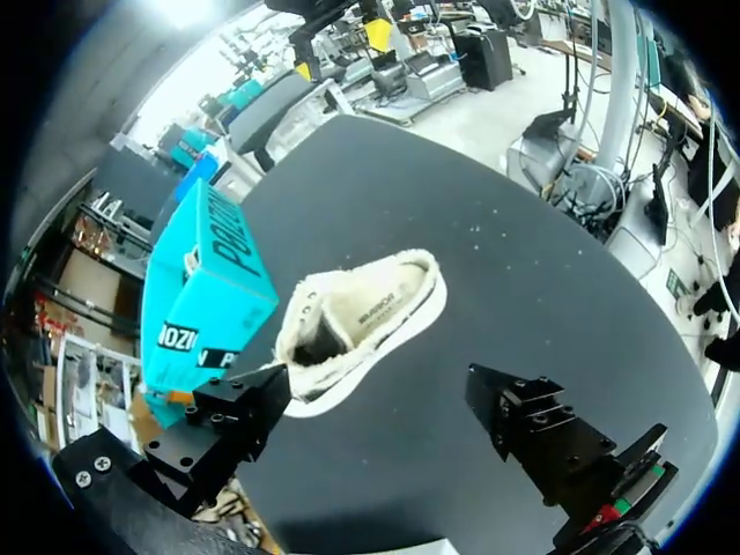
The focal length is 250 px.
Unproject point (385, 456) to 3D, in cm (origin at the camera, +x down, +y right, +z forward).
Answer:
(19.9, 1.0, 23.2)

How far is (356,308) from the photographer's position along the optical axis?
277mm

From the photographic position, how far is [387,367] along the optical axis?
0.272m

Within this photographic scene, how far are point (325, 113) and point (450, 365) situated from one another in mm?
3155

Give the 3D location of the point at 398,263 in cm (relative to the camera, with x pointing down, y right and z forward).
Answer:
(-2.3, 2.3, 26.3)

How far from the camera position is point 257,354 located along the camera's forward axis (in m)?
0.362

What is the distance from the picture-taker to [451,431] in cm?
21.6

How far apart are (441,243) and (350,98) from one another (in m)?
2.808

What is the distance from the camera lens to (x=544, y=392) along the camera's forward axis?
6.3 cm

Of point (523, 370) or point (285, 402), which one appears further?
point (523, 370)

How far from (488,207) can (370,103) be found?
2179 millimetres

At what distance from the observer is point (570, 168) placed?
24.68 inches

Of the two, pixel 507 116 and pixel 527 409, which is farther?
pixel 507 116

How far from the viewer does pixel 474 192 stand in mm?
306

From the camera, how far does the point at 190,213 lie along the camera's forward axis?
0.488 metres

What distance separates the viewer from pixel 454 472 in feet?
0.641

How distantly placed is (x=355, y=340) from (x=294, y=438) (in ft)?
0.597

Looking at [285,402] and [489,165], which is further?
[489,165]

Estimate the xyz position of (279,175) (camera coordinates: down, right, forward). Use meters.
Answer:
(-0.282, -0.253, 0.551)

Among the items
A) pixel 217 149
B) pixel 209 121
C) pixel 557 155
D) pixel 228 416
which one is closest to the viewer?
pixel 228 416

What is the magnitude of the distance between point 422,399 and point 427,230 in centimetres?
21.0

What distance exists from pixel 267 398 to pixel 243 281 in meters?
0.292

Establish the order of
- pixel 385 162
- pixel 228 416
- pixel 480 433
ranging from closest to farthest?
1. pixel 228 416
2. pixel 480 433
3. pixel 385 162
